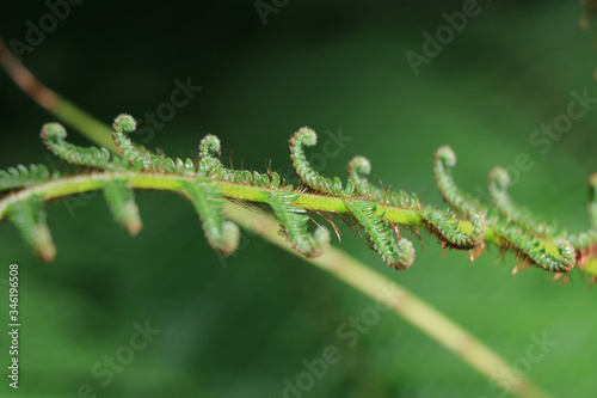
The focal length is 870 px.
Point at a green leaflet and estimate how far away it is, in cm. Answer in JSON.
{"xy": [143, 157], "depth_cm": 22.9}
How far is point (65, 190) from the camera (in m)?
0.21
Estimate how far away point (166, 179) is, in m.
0.22
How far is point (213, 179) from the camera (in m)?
0.23
